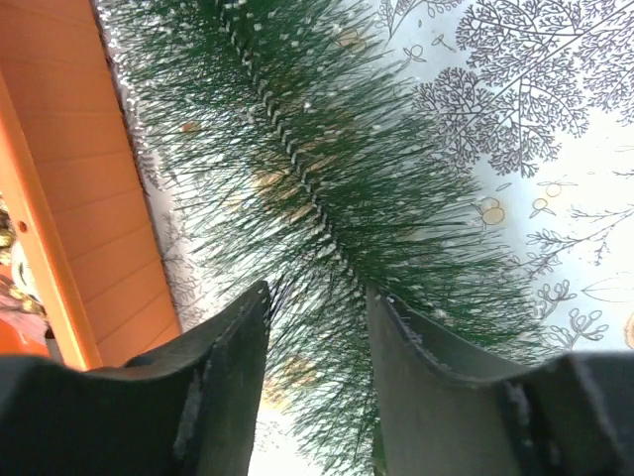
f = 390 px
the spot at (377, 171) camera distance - 0.219 m
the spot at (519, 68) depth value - 0.180 m
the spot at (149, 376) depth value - 0.061 m
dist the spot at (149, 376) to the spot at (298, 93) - 0.189 m
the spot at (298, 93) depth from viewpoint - 0.218 m
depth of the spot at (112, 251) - 0.238 m
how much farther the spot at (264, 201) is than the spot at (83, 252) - 0.037 m
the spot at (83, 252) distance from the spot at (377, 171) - 0.171 m
